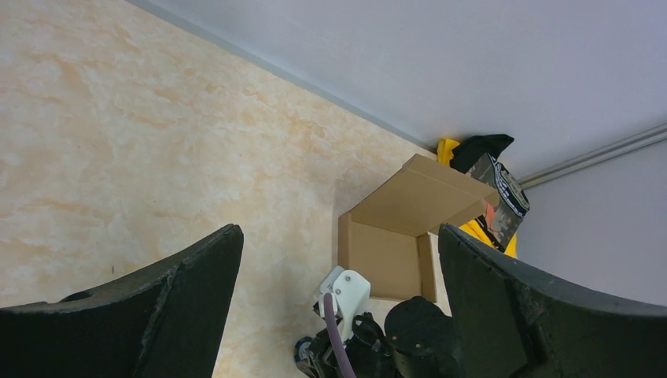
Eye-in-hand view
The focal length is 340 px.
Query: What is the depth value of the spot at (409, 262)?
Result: 656 millimetres.
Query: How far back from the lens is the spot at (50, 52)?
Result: 418 millimetres.
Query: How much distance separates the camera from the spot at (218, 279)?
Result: 119 millimetres.
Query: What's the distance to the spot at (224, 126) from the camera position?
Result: 526 millimetres.
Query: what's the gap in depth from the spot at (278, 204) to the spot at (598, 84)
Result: 141 millimetres.
